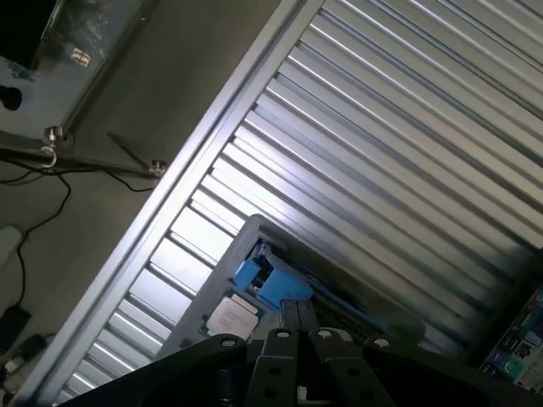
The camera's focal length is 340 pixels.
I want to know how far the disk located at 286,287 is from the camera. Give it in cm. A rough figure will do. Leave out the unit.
19
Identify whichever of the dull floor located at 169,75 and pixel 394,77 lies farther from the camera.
dull floor located at 169,75
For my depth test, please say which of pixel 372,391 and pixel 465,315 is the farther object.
pixel 465,315
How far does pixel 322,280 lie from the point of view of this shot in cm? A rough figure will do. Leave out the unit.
32
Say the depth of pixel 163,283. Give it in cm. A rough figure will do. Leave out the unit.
35
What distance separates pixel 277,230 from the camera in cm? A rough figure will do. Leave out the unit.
34
